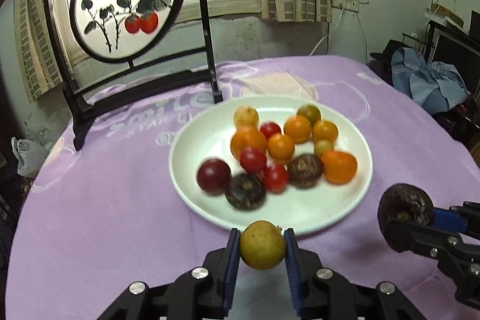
| the yellow-green fruit_width | 2.5 cm |
| more remote of the yellow-green fruit and the white plate | the white plate |
